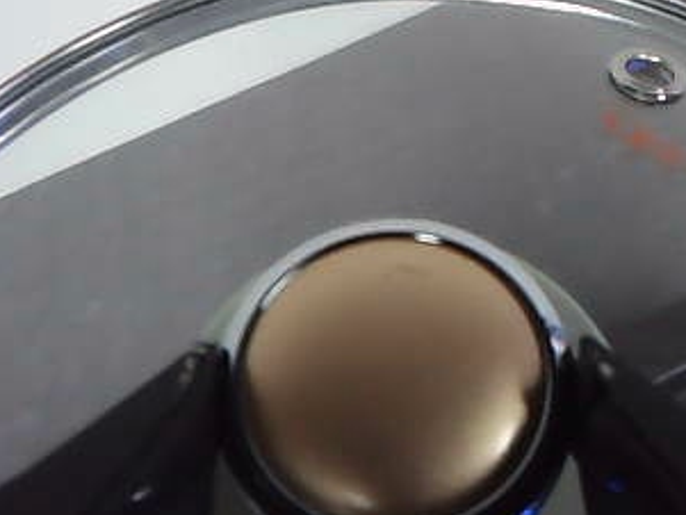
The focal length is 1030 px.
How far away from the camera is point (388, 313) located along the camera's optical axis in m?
0.123

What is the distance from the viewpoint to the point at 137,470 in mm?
102

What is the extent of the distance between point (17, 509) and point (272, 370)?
1.45 inches

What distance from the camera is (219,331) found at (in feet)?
0.440

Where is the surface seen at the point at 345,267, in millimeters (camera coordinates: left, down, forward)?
(0, 1, 126)

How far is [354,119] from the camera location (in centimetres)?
63.3

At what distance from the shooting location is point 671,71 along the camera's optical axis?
21.1 cm

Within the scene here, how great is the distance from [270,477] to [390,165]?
0.518m

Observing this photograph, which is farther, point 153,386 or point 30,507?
point 153,386

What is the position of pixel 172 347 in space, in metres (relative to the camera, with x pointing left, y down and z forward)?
(0.108, 0.057, 0.673)

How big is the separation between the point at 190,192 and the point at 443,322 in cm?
63.9

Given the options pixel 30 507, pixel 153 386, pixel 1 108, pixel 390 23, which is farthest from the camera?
pixel 390 23

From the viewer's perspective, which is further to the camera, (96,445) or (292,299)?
(292,299)

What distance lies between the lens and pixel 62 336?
2.331 feet

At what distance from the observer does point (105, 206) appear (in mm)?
768

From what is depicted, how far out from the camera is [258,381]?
123 millimetres
